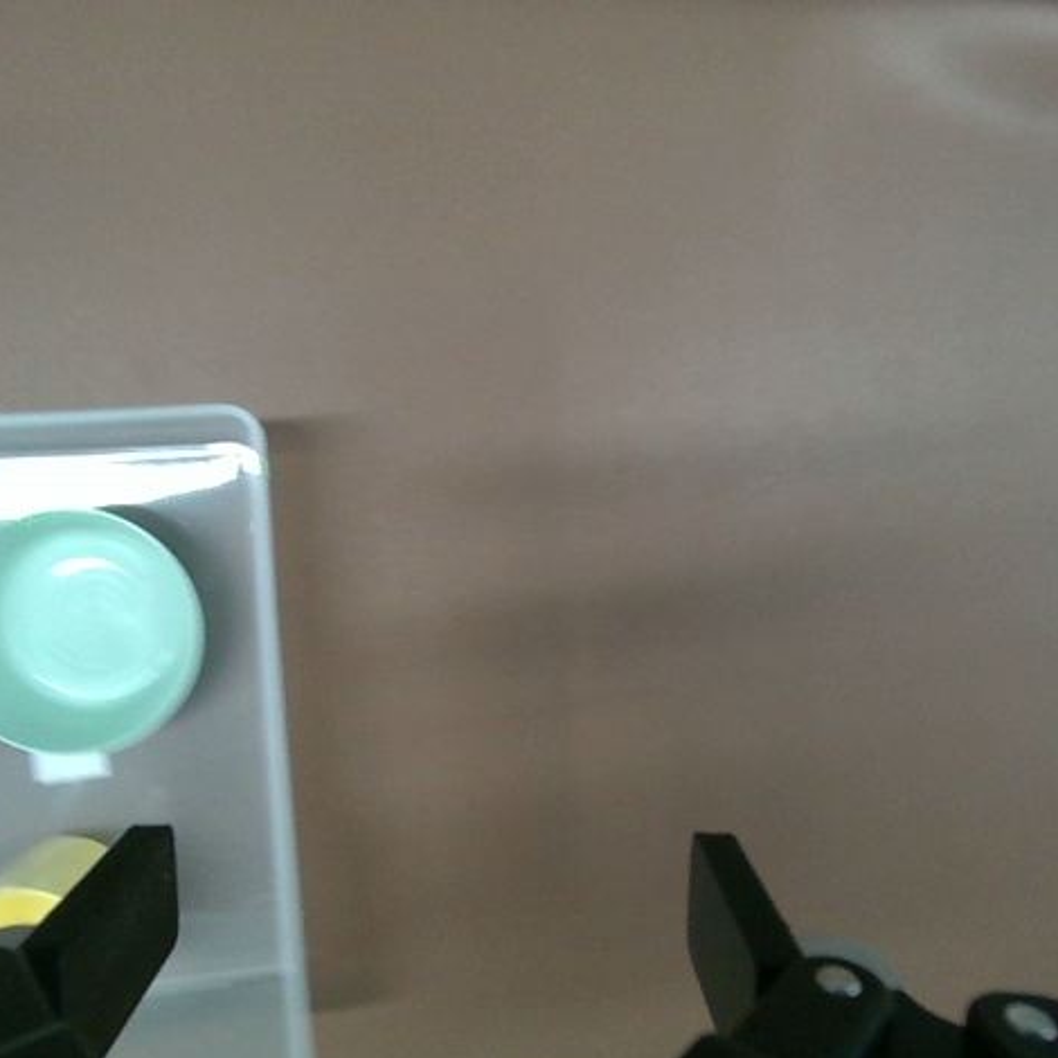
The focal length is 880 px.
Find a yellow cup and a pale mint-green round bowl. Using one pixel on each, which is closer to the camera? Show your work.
Yellow cup: at (25, 890), depth ≈ 38.1 cm
Pale mint-green round bowl: at (66, 617), depth ≈ 45.2 cm
Depths: 38.1 < 45.2
Closer to the camera: yellow cup
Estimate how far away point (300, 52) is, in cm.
45.1
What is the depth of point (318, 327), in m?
0.463
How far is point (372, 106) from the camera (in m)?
0.459
